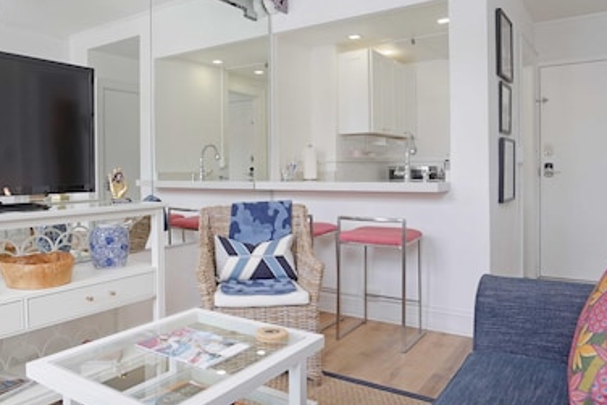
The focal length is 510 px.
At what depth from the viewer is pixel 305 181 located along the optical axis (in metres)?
4.20

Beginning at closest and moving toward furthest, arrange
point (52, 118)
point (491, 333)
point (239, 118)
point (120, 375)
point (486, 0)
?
point (120, 375), point (491, 333), point (52, 118), point (486, 0), point (239, 118)

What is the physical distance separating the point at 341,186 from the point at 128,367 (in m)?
2.29

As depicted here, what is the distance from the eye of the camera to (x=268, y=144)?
412 cm

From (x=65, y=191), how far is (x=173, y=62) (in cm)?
128

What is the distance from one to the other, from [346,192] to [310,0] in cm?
146

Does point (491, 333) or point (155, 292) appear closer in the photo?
point (491, 333)

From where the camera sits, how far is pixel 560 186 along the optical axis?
16.6ft

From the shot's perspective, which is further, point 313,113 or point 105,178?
point 313,113

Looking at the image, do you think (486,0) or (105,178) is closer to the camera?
(105,178)

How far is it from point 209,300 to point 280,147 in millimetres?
1926

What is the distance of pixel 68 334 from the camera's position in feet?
7.93

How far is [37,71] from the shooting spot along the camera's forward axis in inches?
82.3

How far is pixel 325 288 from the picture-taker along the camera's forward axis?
393cm

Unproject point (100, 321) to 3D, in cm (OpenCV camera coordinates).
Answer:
(-106, 62, 259)

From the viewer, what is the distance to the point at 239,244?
2.83 m

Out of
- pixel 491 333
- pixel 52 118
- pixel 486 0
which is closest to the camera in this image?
pixel 491 333

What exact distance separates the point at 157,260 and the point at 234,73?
187 centimetres

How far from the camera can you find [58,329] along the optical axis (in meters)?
2.38

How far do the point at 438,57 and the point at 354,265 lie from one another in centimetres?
263

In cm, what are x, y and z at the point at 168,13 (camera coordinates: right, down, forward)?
(-83, -116, 300)

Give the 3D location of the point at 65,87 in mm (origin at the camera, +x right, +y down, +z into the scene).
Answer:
(-1095, -525, 2212)

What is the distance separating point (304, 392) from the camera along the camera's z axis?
5.33 ft
